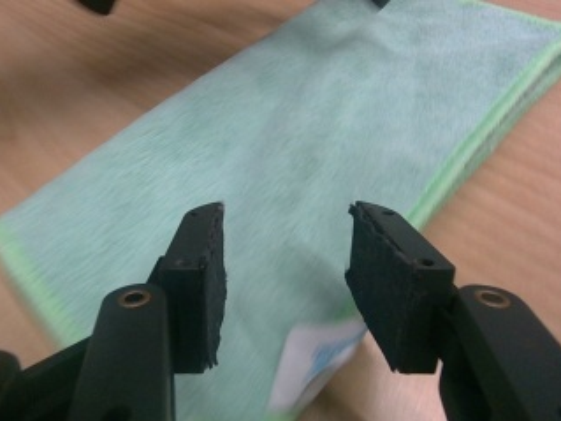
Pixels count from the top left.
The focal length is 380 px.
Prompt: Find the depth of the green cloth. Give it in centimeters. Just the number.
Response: 17.6

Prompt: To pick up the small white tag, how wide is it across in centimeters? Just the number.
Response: 1.6

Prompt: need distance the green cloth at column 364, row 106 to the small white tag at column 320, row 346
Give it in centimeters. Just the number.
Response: 11.1

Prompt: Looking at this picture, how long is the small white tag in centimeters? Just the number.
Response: 3.1

